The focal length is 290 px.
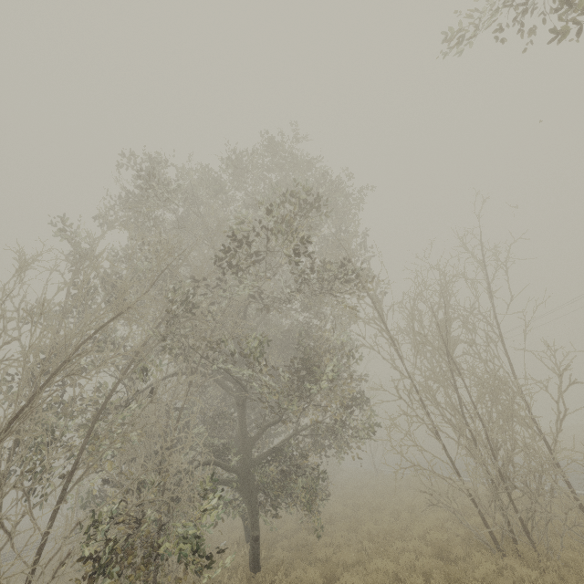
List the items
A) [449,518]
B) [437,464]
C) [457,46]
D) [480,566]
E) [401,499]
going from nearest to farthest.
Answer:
[457,46] < [480,566] < [449,518] < [401,499] < [437,464]

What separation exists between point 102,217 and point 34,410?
7.85 metres

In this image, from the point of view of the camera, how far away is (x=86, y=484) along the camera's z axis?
17594 millimetres

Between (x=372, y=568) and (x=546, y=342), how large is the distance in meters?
8.71

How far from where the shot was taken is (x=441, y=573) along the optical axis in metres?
7.94

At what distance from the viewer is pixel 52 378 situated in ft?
16.5

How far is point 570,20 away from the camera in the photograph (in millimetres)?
4863

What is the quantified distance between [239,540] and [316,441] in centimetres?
564

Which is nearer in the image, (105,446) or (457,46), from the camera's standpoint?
(457,46)

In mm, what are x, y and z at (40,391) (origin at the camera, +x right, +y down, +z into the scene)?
(-4274, 1699, 4965)

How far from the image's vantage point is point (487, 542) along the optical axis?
834 centimetres

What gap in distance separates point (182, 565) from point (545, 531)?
12.6 meters

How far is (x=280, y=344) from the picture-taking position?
13984 millimetres

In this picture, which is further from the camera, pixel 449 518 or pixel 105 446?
pixel 449 518

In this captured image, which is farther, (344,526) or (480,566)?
(344,526)

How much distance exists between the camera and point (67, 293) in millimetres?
9008

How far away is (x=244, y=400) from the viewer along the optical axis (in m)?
11.4

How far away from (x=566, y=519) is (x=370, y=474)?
22.2m

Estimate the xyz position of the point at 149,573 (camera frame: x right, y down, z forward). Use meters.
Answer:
(-3.44, 6.78, 7.04)

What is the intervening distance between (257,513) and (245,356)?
6040 millimetres

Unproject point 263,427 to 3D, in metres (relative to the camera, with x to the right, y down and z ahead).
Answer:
(-1.15, 5.40, 11.64)

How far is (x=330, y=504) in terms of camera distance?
61.9ft

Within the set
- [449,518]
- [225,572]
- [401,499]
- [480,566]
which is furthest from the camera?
[401,499]
